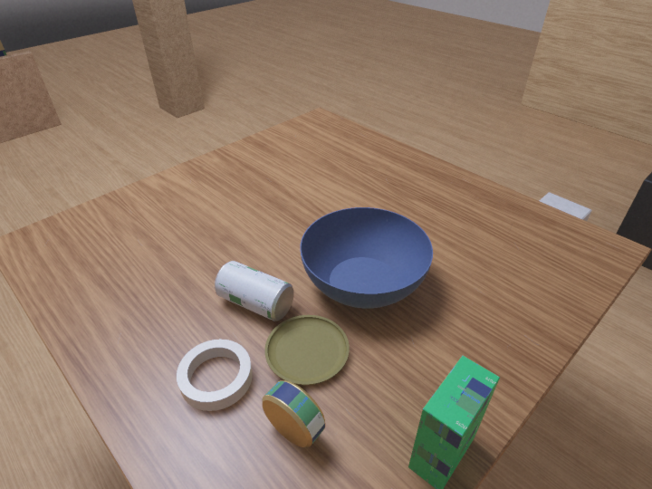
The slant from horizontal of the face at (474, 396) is 0 deg.
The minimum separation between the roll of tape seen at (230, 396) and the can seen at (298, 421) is 0.052 m.
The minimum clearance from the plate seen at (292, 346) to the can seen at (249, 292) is 0.007 m.
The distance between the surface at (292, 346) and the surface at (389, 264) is 0.254 m.
